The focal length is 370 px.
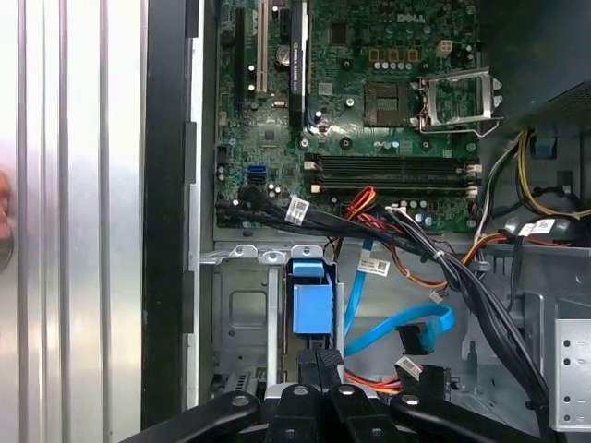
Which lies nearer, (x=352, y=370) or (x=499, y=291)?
(x=499, y=291)

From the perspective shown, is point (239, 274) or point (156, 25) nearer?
point (156, 25)

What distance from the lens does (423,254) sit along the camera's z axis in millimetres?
285

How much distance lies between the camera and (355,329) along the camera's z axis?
1.162 feet

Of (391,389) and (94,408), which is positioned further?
(94,408)

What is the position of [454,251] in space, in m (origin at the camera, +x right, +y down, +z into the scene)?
(0.140, 0.022, 0.316)

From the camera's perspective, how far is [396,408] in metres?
0.10

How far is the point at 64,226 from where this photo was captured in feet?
1.16

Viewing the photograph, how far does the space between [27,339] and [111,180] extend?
17.3cm

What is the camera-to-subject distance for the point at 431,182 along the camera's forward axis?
33.1cm

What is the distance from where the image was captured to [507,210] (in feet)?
1.14

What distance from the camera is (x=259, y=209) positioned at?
28.8cm

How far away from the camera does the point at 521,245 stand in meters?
0.27

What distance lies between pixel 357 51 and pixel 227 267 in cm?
23.7

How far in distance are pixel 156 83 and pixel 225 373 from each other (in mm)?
268

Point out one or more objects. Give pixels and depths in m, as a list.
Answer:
- disk [310, 305]: 0.198 m

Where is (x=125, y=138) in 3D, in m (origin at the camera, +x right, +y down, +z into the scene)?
(-0.164, -0.084, 0.355)

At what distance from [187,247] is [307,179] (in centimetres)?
17.4
